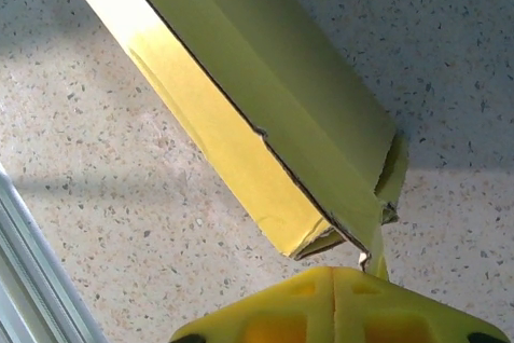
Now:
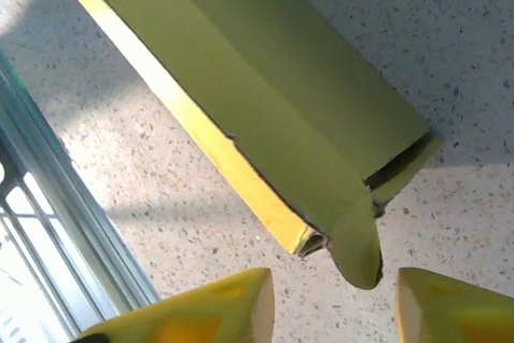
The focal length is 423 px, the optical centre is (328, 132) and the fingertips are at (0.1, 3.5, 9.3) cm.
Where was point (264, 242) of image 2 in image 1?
[206, 226]
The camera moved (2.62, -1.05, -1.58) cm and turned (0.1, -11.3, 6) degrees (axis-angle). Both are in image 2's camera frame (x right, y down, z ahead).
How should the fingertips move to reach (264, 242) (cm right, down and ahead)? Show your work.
Match in image 1: (206, 226)
Lens distortion: small
Without the rotation = (206, 226) rotated by (-0.1, 11.3, -6) degrees = (302, 231)
Disparity in x = 302 − 264 = 38 px
Pixels from centre = 302 − 328 = -26 px
Depth = (focal length × move right − pixels from centre × move ahead) ÷ disparity = (423 × 2.62 − (-26) × (-1.58)) ÷ 38 = (1108.26 − 41.08) ÷ 38 = 1067.18 ÷ 38 = 28.1 cm
Right of the camera = (x − centre x) × depth ÷ focal length = (264 − 328) × 28.1 ÷ 423 = -4.3 cm
Down from the camera = (y − centre y) × depth ÷ focal length = (242 − 132) × 28.1 ÷ 423 = 7.3 cm
Offset = (right, down, depth) − fingertips = (-4.3, 7.3, 28.1) − (0.1, 3.5, 9.3) = (-4.4, 3.8, 18.8) cm
If I closed now, would that point be between the fingertips? no
